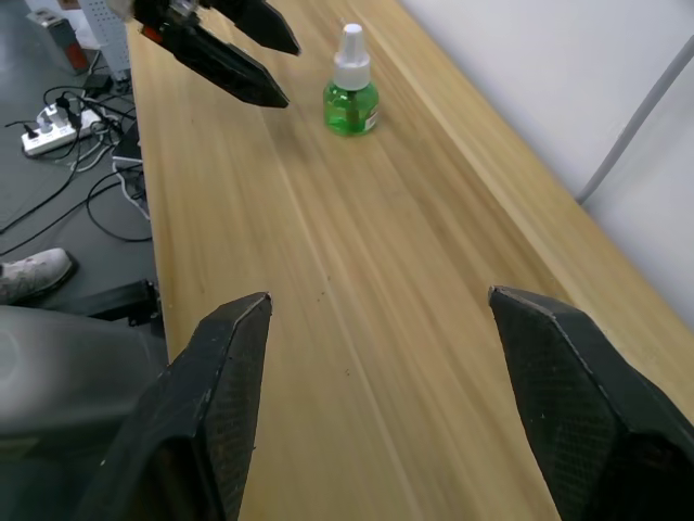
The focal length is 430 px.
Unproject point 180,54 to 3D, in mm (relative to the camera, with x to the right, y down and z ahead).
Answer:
(-111, -135, 278)

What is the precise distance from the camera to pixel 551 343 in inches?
2.90

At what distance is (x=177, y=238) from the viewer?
0.312 metres

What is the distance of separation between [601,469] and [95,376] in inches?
15.18

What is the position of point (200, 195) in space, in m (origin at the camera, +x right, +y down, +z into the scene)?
(-0.117, -0.049, 0.334)

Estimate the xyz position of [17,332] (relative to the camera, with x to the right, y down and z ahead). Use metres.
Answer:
(-0.240, 0.054, 0.304)

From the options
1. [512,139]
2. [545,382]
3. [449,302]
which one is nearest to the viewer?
[545,382]

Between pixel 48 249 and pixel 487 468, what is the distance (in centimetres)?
127.2

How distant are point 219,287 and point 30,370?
15.7 cm

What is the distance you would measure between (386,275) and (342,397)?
90 millimetres

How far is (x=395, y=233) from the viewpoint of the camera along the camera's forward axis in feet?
1.038

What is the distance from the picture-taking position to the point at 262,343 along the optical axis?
0.094m

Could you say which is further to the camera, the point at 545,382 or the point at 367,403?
the point at 367,403

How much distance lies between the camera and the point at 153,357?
1.362ft

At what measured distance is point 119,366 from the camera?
1.224ft

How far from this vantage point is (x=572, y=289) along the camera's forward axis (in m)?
0.287

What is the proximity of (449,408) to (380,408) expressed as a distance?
4.0cm

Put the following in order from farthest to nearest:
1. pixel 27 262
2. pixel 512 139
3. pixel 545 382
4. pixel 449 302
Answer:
pixel 27 262 → pixel 512 139 → pixel 449 302 → pixel 545 382

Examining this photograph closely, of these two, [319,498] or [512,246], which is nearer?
[319,498]

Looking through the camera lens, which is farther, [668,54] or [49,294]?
[49,294]

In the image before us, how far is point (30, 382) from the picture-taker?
30.3 cm

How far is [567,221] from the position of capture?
12.70 inches

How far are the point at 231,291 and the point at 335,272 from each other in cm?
7.2
